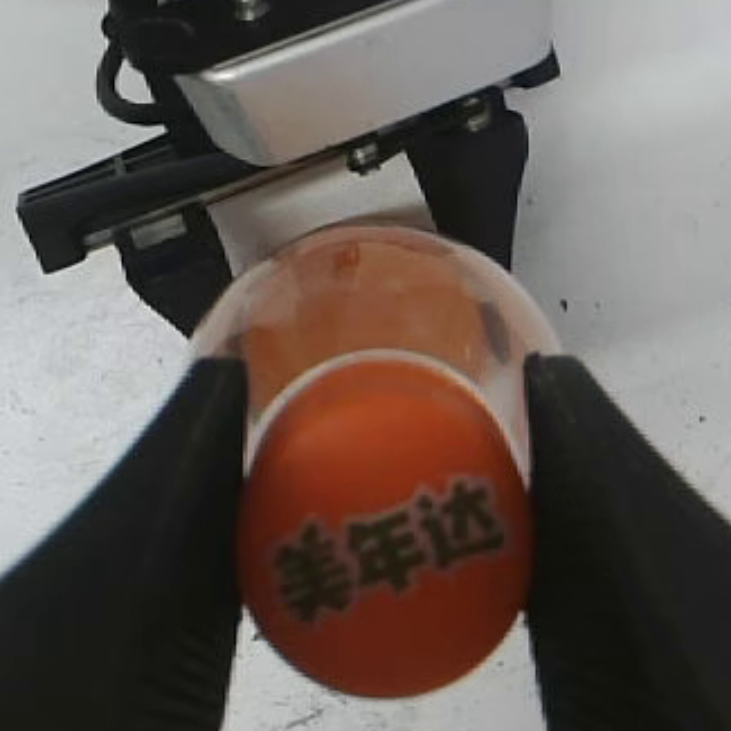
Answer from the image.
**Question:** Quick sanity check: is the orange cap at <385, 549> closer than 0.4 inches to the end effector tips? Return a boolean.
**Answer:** false

